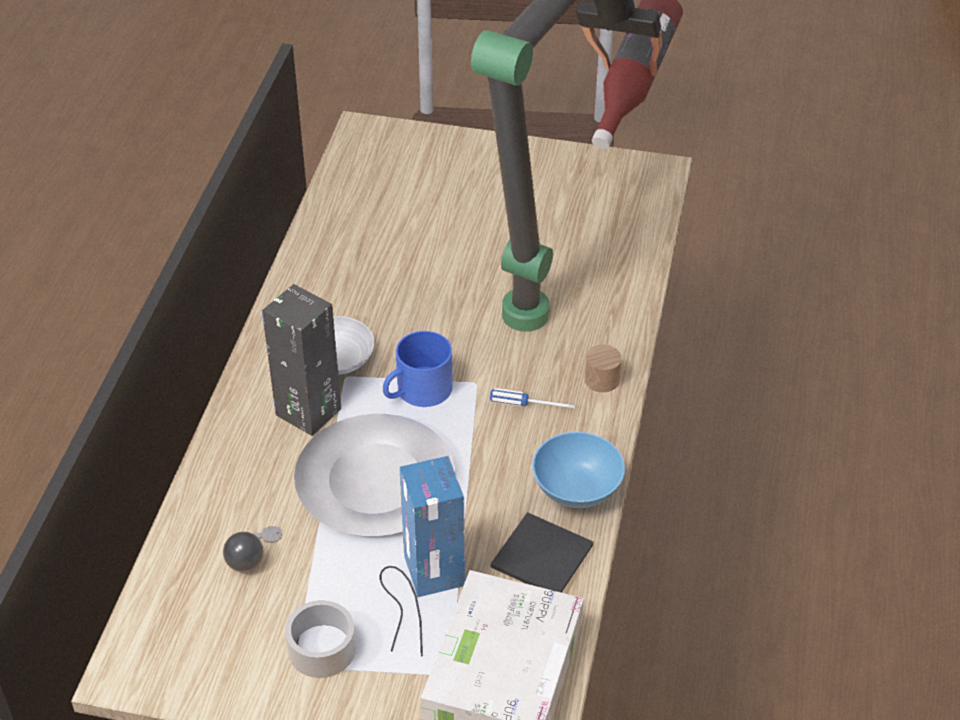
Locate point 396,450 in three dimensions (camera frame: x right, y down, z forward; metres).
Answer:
(-0.125, 0.135, 2.384)

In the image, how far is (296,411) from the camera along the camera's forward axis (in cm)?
239.2

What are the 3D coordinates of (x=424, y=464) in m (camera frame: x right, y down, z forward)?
(-0.073, 0.138, 2.113)

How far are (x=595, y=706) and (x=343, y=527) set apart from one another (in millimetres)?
906

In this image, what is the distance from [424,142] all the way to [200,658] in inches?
45.29

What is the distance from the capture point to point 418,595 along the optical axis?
2196 millimetres

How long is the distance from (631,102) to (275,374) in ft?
2.49

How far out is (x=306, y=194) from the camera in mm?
2812

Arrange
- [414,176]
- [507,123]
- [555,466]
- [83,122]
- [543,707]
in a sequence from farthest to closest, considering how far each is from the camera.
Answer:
[83,122] → [414,176] → [555,466] → [507,123] → [543,707]

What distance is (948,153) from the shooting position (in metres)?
4.13

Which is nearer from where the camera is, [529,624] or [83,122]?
[529,624]

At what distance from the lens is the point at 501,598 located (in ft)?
7.00

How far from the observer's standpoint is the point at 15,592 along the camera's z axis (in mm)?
2078

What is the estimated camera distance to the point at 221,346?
2.77 m

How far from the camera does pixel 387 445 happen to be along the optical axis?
239.1cm

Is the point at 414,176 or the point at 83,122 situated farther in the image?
the point at 83,122

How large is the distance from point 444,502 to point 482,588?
0.492ft
